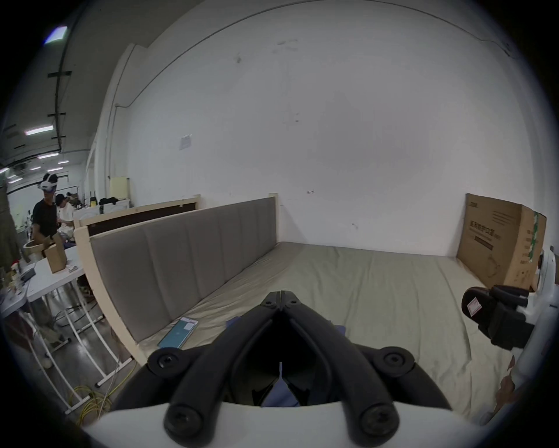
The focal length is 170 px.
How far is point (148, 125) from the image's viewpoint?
184.4 cm

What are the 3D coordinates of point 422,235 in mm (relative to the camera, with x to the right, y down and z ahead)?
(1017, 79, 894)

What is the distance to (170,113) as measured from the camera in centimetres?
156.8

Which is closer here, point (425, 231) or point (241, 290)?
point (241, 290)

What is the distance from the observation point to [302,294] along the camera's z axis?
638 millimetres

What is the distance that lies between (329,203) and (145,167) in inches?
110.86

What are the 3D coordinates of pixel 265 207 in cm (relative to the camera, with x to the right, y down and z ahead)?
(-8.9, -10.9, 106.5)

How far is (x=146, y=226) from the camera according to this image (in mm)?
379

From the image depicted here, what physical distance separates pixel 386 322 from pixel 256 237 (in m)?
0.784

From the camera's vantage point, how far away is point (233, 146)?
51.96 inches

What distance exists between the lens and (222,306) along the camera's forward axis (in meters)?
0.555

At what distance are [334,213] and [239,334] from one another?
3.778ft

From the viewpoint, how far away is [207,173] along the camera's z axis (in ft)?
4.917

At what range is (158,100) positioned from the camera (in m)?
1.650

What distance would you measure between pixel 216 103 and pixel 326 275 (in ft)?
5.802

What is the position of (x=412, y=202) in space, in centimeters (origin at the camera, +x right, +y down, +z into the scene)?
(90.4, -14.9, 88.9)

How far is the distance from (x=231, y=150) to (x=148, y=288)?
50.74 inches

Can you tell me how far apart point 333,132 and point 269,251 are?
94.6cm

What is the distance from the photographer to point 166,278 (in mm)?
437

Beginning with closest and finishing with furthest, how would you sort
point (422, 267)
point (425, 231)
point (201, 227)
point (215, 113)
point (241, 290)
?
1. point (201, 227)
2. point (241, 290)
3. point (422, 267)
4. point (425, 231)
5. point (215, 113)

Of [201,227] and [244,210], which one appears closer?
[201,227]

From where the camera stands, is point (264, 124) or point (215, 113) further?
point (215, 113)

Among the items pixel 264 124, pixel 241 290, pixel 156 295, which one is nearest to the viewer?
pixel 156 295
